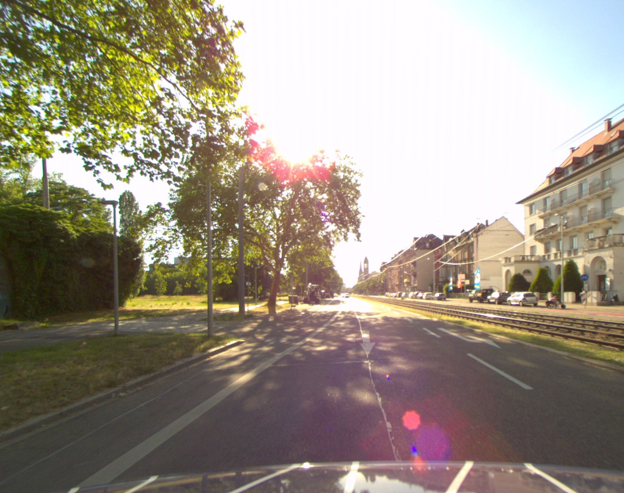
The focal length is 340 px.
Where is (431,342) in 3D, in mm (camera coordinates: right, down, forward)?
(3837, 3030, 9918)

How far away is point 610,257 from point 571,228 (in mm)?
12081

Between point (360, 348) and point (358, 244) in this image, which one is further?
point (358, 244)

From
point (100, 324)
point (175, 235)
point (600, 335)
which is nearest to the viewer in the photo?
point (600, 335)

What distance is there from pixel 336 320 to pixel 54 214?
16428 mm

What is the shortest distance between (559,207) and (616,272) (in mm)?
16276

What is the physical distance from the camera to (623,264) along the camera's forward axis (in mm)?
28324

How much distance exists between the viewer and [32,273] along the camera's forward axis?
65.3ft

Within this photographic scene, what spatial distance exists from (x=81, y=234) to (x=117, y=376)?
1885 cm

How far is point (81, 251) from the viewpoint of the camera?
2264 centimetres

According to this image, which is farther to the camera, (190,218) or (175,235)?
(175,235)

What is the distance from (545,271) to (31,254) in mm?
47960

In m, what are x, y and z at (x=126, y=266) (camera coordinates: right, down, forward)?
(-13.26, 1.68, 26.71)

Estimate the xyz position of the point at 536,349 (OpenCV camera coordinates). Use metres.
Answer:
(5.73, 2.58, 7.57)

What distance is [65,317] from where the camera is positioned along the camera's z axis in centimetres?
2082

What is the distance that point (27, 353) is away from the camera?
10015mm

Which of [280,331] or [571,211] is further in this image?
[571,211]

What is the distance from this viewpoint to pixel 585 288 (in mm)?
31412

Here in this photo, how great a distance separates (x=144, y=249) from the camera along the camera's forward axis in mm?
30132

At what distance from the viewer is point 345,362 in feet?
25.8

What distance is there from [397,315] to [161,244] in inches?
825

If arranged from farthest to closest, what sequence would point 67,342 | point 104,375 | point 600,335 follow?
point 67,342, point 600,335, point 104,375

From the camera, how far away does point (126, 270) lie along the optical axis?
26.9m
